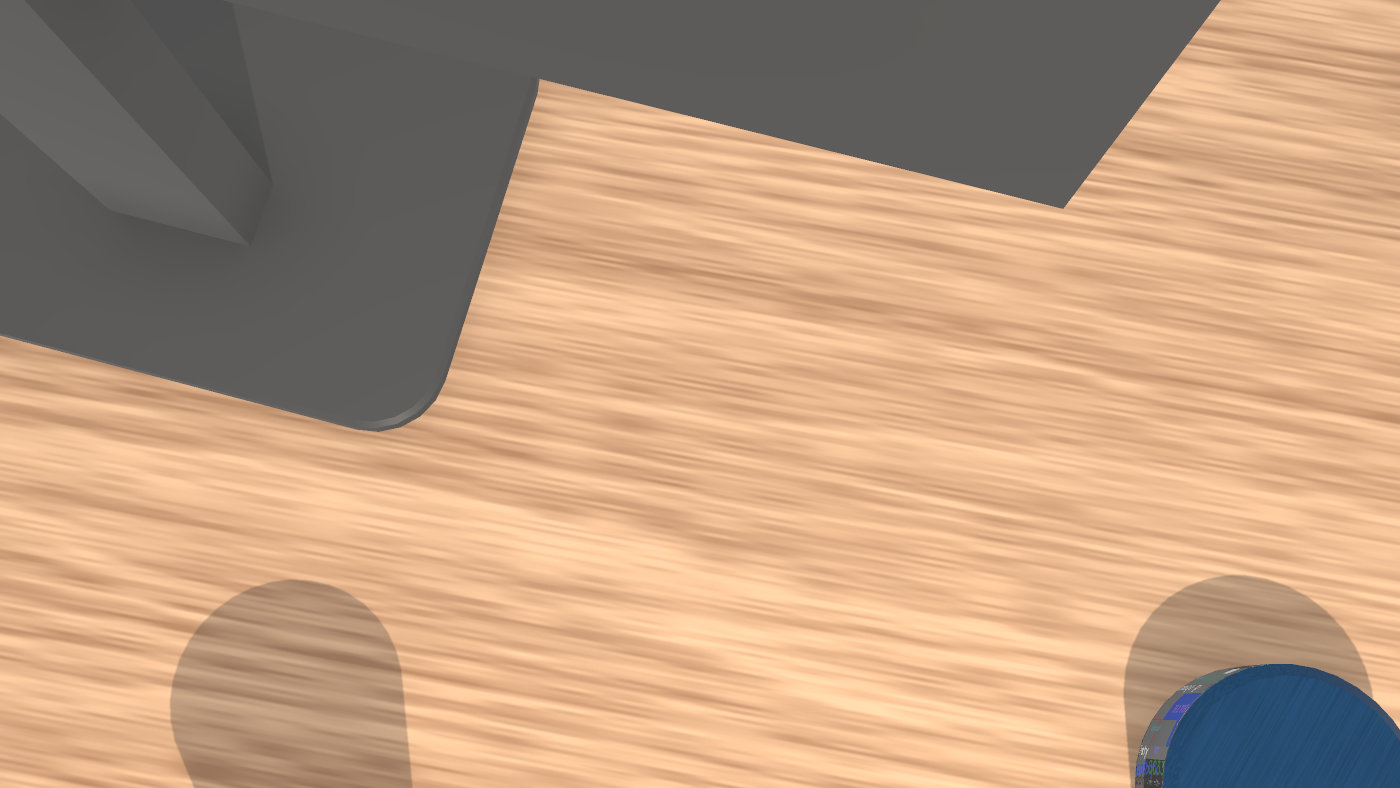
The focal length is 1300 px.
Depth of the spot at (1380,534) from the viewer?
47.0 cm
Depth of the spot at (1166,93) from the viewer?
51.1 cm
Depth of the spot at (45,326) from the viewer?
47.2 cm
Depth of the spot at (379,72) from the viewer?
49.7 cm
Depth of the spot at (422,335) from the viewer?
47.3 cm
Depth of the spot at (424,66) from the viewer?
49.8 cm
